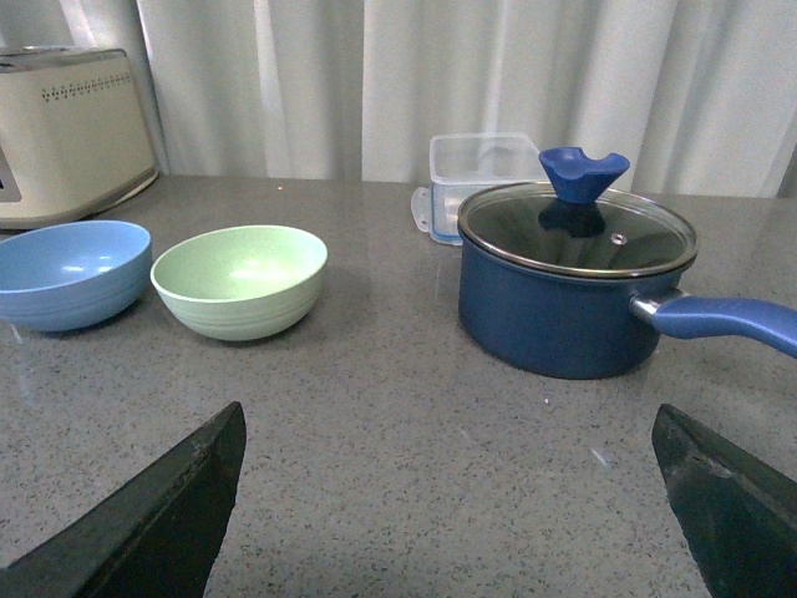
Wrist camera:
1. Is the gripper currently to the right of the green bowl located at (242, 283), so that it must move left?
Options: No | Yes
Yes
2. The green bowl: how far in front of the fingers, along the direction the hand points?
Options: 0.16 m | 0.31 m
0.31 m
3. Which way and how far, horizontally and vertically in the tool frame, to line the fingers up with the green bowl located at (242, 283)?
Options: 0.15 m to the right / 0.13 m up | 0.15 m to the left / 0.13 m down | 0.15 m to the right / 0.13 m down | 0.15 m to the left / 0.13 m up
0.15 m to the left / 0.13 m down
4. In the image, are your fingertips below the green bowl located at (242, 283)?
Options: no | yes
yes
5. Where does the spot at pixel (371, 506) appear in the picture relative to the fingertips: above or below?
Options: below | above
below
